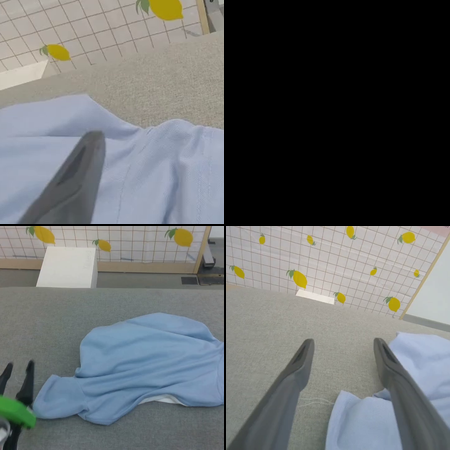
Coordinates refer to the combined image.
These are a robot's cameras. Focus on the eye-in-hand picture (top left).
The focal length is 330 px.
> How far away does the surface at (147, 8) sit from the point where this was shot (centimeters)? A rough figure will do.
81 centimeters
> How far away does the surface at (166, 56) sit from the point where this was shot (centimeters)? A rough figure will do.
38 centimeters
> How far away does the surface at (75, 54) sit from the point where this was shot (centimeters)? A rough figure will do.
92 centimeters
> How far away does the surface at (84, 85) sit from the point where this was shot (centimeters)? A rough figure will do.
39 centimeters
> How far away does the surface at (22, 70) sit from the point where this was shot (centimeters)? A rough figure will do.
94 centimeters
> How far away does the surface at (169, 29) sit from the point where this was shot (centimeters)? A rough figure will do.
84 centimeters
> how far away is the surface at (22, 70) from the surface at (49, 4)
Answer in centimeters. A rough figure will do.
21 centimeters
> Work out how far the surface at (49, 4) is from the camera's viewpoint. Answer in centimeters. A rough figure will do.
83 centimeters
